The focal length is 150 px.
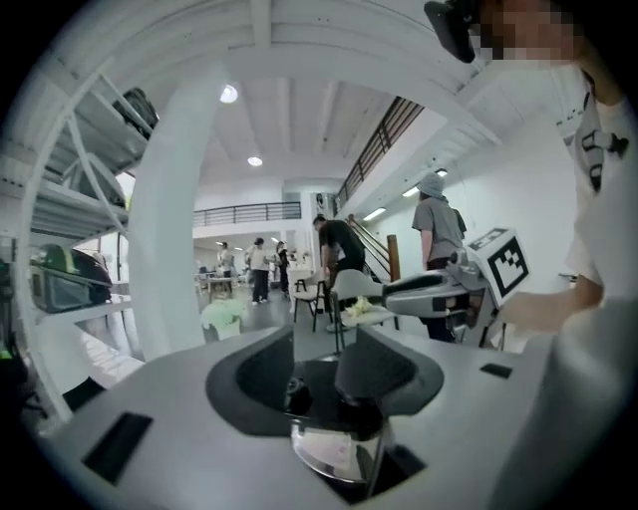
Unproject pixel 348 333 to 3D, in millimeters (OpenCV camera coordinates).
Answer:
(323, 1006, 1759)

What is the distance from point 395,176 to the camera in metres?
2.55

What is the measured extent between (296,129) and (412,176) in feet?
15.43

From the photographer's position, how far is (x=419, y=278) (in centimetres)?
21.8

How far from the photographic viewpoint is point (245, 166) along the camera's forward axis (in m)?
5.71

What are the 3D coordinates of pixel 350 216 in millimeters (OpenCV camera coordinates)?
(891, -1201, 4745)

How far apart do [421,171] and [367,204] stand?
174.0 centimetres

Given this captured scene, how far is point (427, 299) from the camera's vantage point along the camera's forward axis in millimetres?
147

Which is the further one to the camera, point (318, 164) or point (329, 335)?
point (318, 164)

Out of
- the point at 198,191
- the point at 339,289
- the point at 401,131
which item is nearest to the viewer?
the point at 339,289

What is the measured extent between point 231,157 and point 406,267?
8012 millimetres

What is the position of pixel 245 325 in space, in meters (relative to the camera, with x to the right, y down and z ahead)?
(-1.243, 1.158, 2.146)

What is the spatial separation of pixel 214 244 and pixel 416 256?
741.8cm

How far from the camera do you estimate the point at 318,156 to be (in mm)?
6212

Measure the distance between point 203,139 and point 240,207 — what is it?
599.0cm

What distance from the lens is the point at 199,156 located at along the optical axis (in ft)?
2.06

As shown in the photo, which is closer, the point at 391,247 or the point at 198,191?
the point at 391,247

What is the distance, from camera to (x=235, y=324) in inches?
15.68

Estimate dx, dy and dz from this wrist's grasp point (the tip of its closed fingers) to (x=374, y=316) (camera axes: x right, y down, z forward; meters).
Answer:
(0.370, 0.407, 0.919)

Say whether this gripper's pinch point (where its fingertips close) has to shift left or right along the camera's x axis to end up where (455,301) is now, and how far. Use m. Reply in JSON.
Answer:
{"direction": "right", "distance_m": 0.143}

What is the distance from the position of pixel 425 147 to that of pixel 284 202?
216.22 inches

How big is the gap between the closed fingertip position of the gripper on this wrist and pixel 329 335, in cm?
182.7

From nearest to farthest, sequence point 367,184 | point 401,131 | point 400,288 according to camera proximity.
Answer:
point 400,288 < point 401,131 < point 367,184

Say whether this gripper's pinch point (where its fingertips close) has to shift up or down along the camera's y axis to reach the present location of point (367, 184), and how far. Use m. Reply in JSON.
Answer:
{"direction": "up", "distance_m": 1.703}

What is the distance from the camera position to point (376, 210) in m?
4.37

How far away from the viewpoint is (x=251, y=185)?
19.285ft

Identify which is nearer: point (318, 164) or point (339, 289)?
point (339, 289)
